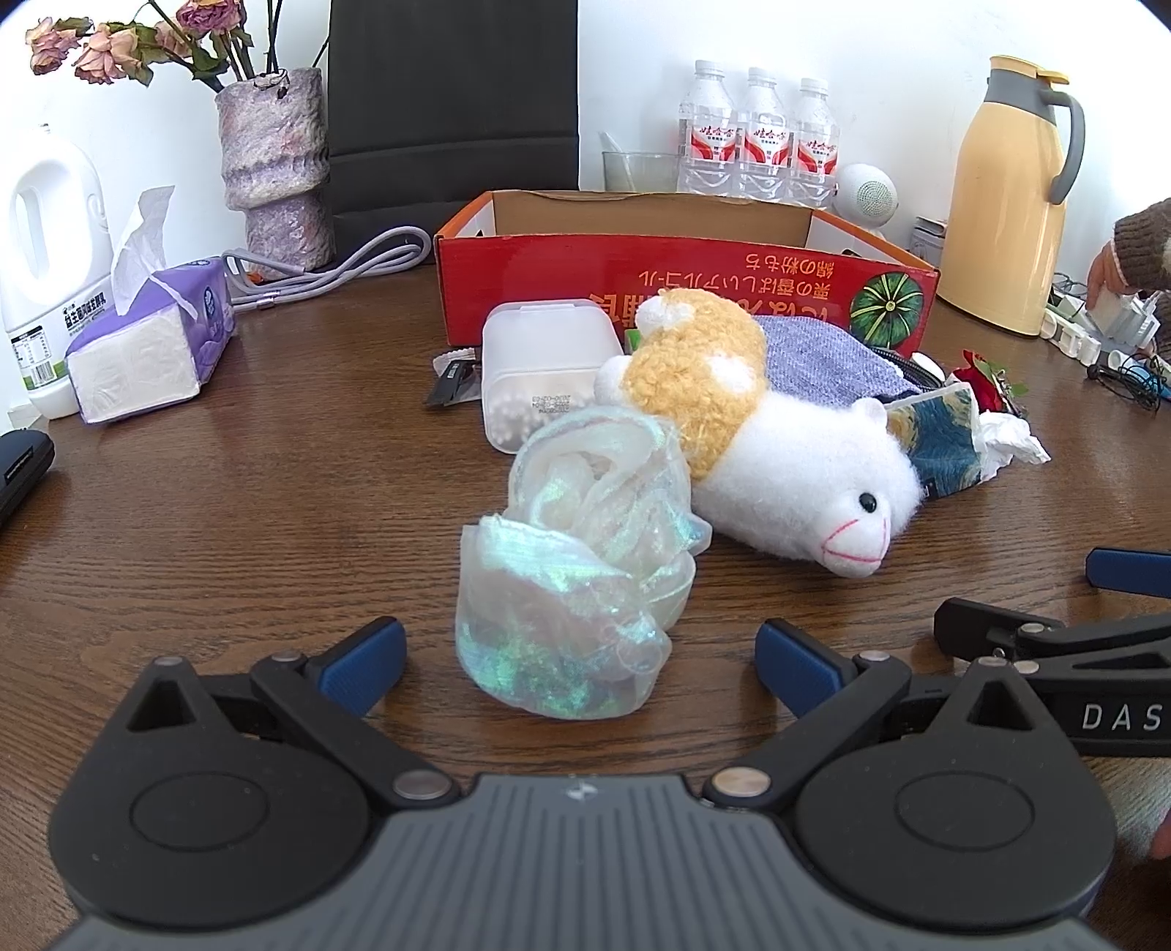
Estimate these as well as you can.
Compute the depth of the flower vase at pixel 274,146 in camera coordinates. 40.5 cm
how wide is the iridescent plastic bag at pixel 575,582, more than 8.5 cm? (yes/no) no
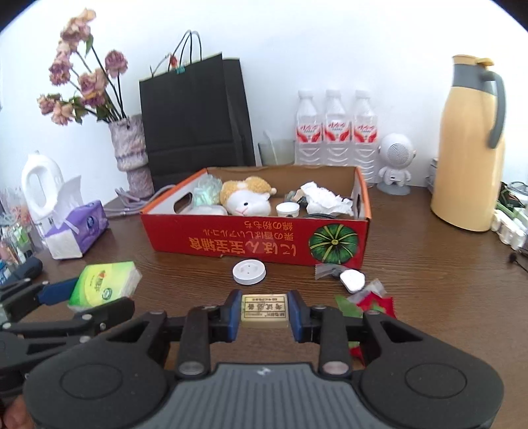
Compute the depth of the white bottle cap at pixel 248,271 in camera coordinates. 29.6 cm
